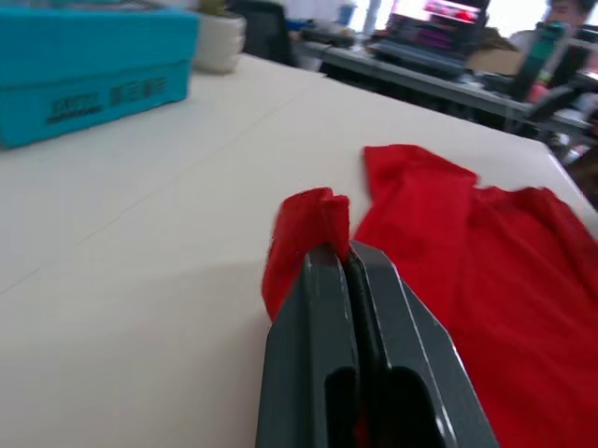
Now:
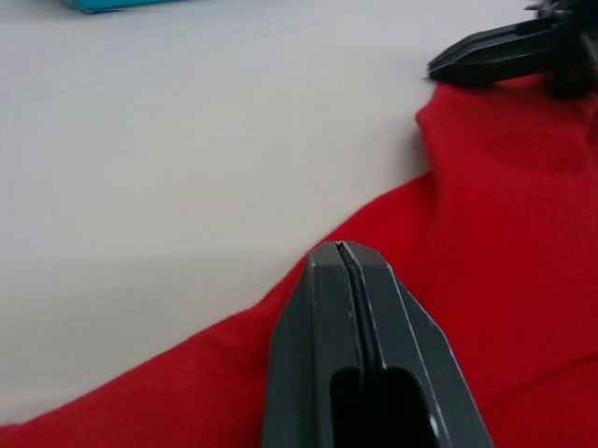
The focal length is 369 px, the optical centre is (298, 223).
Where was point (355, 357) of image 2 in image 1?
on the gripper
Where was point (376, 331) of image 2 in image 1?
on the gripper
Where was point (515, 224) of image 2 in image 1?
[481, 369]
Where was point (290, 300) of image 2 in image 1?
on the gripper
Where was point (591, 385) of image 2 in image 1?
out of view
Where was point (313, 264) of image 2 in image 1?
on the gripper
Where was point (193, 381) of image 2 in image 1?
out of view
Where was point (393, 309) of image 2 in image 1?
on the gripper
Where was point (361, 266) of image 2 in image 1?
on the gripper
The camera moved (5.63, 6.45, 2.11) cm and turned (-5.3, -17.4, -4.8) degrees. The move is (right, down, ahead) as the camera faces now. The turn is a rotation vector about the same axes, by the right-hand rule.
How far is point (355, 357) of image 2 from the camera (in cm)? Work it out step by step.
In image 1: it moves with the camera, so can't triangulate
Depth by eye ≈ 5.7 cm
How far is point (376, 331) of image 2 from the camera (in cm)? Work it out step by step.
In image 1: it moves with the camera, so can't triangulate
Depth by eye ≈ 6.1 cm
